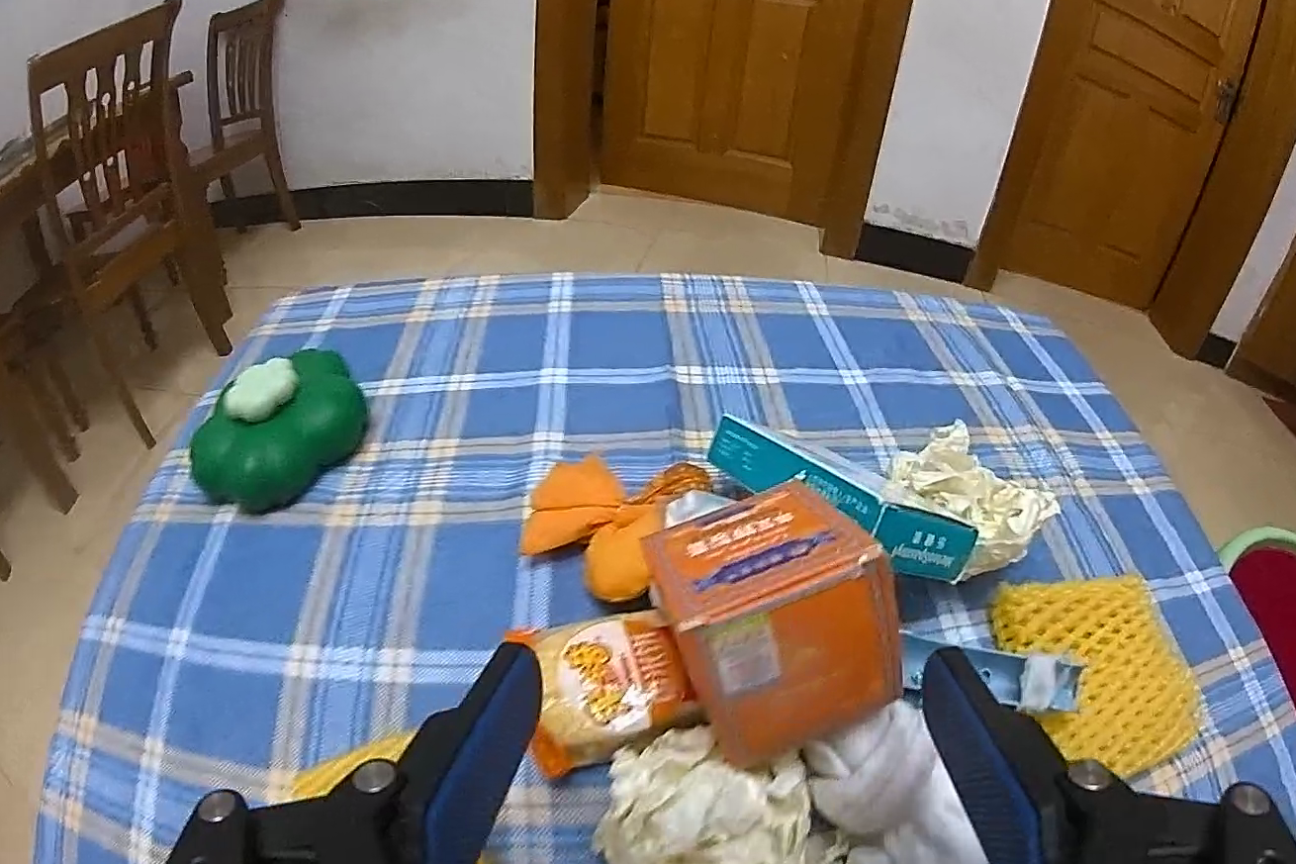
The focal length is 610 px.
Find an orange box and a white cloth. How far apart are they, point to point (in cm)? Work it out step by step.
Orange box: pixel (778, 598), depth: about 11.6 cm
White cloth: pixel (705, 843), depth: about 12.0 cm
Gap across the image: about 6.0 cm
Depth gap = 12.0 - 11.6 = 0.4 cm
Straight-line distance = sqrt(gap across the image^2 + depth gap^2) = sqrt(6.0^2 + 0.4^2) = 6.0 cm
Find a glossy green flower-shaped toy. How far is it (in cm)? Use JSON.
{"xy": [288, 420], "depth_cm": 21.1}
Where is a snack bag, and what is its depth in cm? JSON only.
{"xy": [618, 687], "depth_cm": 16.2}
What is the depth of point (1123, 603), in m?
0.206
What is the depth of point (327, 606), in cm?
18.5
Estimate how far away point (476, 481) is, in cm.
23.5
